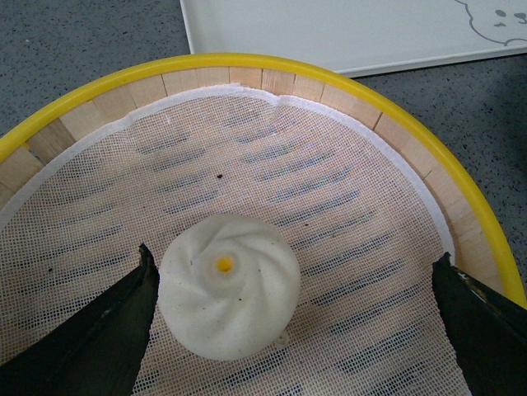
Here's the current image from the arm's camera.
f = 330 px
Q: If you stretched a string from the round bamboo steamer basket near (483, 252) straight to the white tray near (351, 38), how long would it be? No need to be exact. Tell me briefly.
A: approx 22cm
